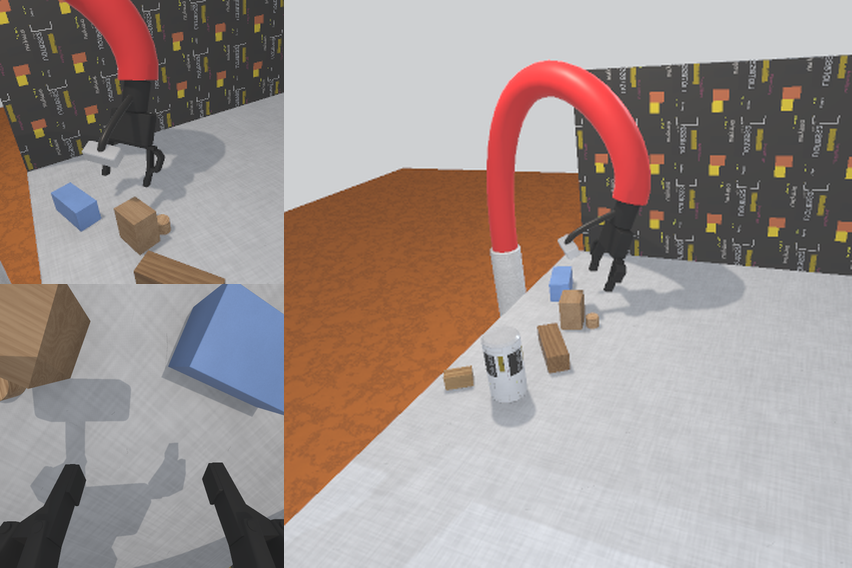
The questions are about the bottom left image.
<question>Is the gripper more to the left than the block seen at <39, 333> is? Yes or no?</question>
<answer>no</answer>
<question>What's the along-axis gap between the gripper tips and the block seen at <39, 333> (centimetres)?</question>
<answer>0.9 centimetres</answer>
